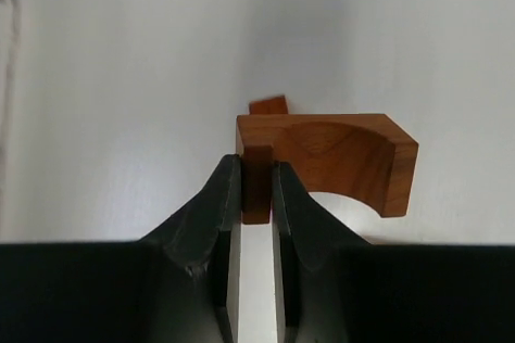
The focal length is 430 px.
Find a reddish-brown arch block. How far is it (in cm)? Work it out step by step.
Location: (359, 156)
Opposite edges: (243, 168), (413, 168)
Apparent size = 413 - 243 = 170 px
Real size ~ 6.1 cm
Distance from the camera = focal length * real size / apparent size = 430 * 6.1 / 170 = 15.4 cm
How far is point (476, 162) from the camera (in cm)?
31.6
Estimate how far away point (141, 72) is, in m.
0.344
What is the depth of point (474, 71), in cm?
31.6
